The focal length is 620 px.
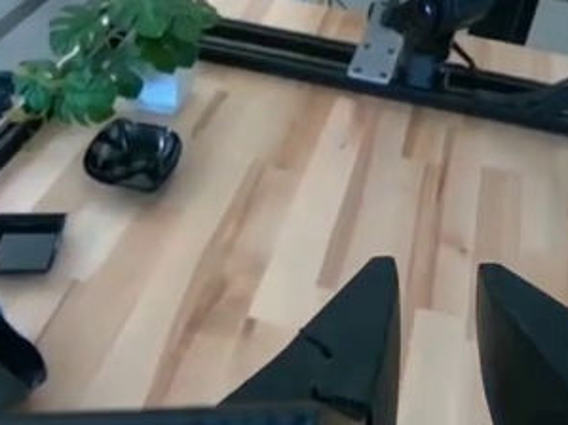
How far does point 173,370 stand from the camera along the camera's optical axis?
1.574 feet

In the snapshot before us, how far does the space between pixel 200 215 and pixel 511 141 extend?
347 millimetres

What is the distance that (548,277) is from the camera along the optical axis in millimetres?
530

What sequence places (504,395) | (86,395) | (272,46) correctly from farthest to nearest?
(272,46), (86,395), (504,395)

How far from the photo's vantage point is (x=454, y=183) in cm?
61.3

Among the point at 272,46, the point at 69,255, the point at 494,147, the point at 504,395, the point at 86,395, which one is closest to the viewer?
the point at 504,395

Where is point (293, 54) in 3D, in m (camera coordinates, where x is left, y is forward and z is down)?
(-0.013, 0.747, -0.193)

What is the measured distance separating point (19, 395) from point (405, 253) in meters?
0.313

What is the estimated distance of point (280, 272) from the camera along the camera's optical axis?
0.539m

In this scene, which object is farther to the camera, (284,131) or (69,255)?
(284,131)

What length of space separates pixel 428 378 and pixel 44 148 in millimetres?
427

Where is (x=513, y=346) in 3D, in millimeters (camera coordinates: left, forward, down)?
(-31, 79, 18)

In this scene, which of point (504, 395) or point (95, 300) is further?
point (95, 300)

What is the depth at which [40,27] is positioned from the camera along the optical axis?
2.329m

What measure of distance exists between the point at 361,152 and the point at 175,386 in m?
0.301

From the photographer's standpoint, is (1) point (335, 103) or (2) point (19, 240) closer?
(2) point (19, 240)

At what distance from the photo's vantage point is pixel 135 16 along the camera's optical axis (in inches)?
22.98

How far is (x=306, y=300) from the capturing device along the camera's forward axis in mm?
519

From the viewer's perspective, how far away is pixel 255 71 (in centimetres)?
73.9

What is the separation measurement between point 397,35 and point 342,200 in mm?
261

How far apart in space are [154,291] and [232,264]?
6.6cm

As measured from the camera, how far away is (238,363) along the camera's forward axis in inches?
18.96

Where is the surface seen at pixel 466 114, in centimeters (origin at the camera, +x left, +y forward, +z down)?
(-21.2, 68.8, -11.4)
